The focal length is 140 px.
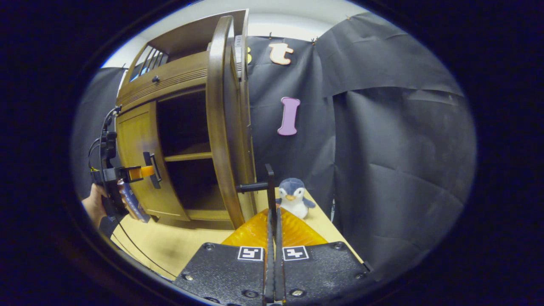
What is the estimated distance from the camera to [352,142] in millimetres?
689

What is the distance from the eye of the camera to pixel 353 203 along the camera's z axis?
0.70m

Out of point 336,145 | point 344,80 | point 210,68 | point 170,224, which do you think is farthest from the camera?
point 336,145

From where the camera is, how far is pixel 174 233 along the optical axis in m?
0.40

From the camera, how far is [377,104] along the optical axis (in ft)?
1.45

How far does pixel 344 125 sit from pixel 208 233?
0.98 meters

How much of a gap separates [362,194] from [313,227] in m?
0.37

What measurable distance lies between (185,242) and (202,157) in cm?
43.5

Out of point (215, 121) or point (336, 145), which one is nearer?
point (215, 121)

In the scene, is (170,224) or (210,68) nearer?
(210,68)

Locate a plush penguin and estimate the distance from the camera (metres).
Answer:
(293, 197), 0.474 metres

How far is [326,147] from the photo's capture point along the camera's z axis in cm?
100.1

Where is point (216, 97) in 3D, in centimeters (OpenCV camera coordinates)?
(-5.9, -7.0, 12.0)

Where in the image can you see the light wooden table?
(170, 246)

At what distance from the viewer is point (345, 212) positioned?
795 mm

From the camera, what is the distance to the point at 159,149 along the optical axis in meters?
0.32

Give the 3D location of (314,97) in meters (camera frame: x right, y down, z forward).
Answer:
(0.316, -0.510, 0.911)

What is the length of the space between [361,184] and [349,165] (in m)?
0.17

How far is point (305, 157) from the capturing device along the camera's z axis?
1057 millimetres
